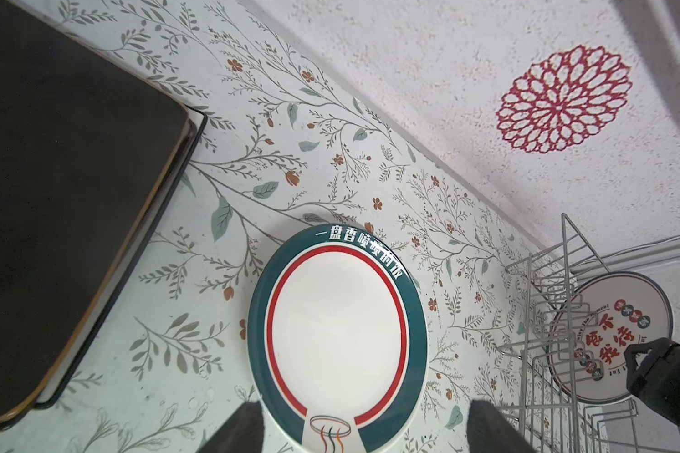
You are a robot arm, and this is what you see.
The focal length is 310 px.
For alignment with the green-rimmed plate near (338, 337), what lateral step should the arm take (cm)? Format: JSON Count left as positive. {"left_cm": 2.5}
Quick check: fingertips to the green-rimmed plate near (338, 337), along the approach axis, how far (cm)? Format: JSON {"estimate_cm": 17.2}
